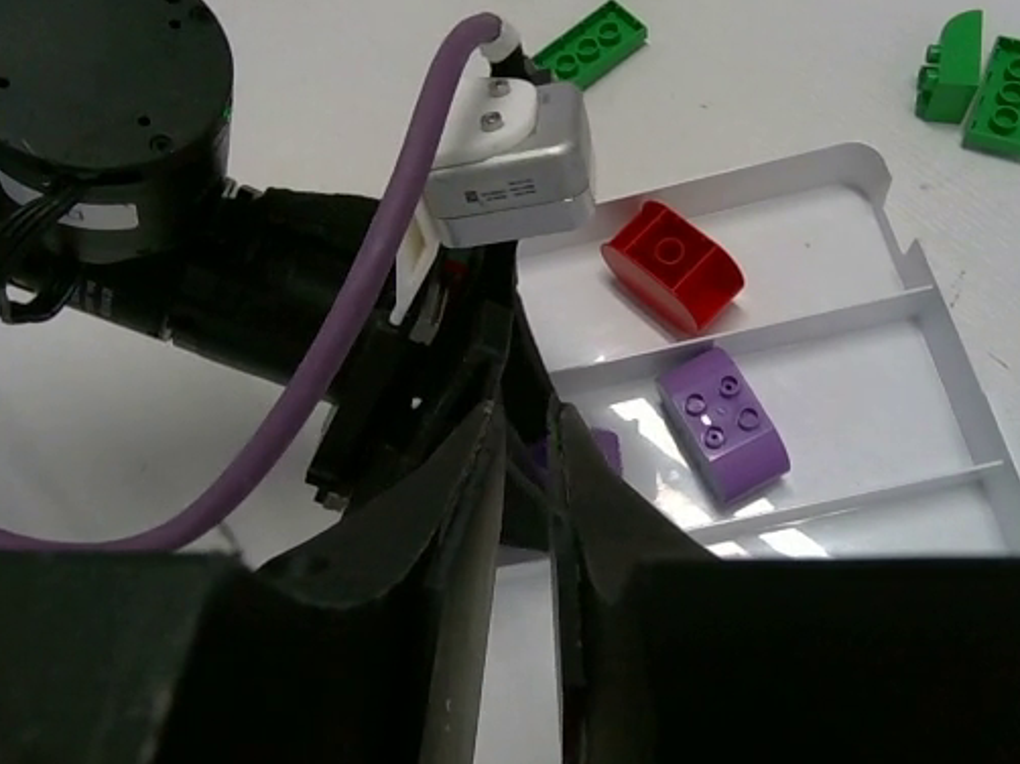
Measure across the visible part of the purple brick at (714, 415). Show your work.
True span ≈ 6.1 cm
Edges: (683, 365), (759, 487)
Span in the image = √((759 - 683)² + (487 - 365)²) = 144 px
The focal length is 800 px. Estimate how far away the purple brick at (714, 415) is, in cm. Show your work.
Distance from the camera = focal length · true span / span in the image = 800 · 6.1 / 144 = 33.9 cm
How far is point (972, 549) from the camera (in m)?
0.334
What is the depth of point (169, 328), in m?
0.239
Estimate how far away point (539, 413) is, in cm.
32.4
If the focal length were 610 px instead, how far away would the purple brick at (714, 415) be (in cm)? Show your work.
Distance from the camera = focal length · true span / span in the image = 610 · 6.1 / 144 = 25.8 cm
